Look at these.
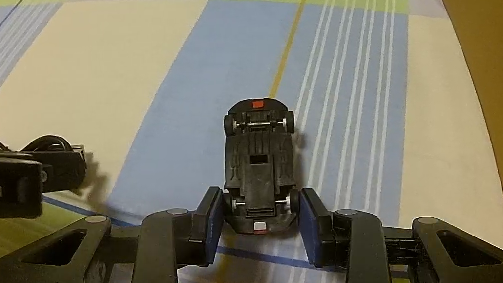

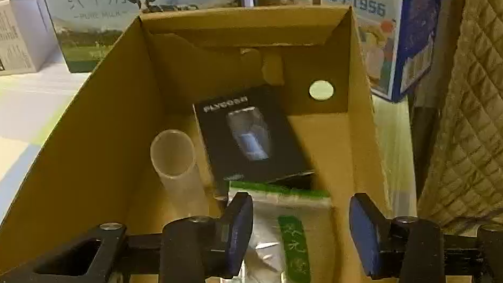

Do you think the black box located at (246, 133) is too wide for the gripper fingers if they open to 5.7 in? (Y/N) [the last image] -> N
